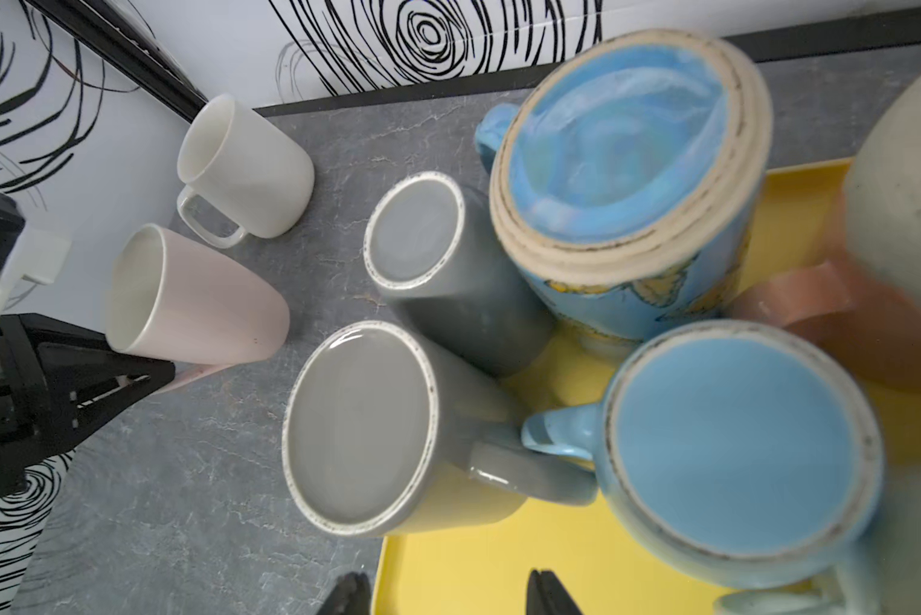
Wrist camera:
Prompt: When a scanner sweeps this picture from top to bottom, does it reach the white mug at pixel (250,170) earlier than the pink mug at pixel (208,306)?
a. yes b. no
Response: a

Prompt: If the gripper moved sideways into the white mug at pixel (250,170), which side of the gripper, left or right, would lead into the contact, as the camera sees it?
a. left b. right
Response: a

